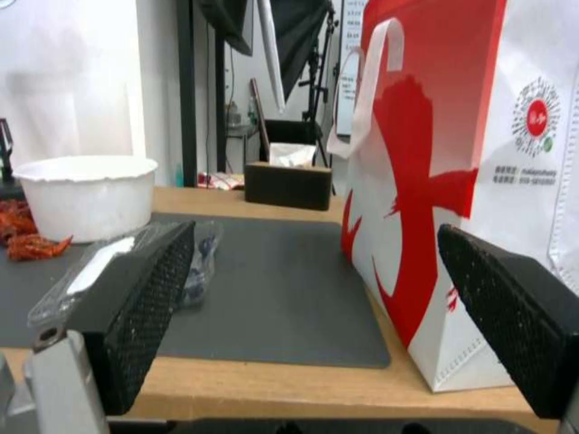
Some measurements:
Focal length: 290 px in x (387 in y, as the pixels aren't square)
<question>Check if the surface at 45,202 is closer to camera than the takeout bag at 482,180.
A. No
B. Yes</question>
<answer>A.</answer>
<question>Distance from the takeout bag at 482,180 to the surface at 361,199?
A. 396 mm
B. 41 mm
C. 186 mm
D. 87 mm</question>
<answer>C.</answer>
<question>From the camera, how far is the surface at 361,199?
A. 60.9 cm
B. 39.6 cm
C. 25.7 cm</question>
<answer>B.</answer>
